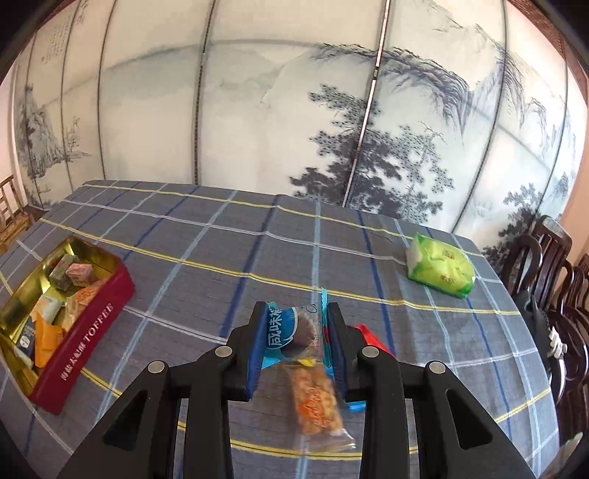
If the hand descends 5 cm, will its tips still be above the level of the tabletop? yes
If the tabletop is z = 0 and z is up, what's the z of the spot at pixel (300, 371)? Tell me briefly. Its height is 1.7 cm.
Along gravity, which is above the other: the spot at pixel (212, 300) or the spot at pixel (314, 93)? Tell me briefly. It's the spot at pixel (314, 93).
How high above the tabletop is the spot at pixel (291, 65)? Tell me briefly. Its height is 34.3 cm.
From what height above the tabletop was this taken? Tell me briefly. The camera is at 23.5 cm.
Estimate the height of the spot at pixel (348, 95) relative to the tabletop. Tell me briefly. Its height is 28.2 cm.
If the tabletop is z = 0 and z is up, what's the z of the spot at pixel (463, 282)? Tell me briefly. Its height is 3.7 cm.
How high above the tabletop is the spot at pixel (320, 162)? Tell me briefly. Its height is 6.7 cm.
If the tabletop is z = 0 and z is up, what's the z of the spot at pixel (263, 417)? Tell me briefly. Its height is 0.0 cm.
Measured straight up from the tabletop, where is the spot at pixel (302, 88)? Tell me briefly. It's 27.7 cm up.
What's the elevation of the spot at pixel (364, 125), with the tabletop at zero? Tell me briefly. It's 20.6 cm up.
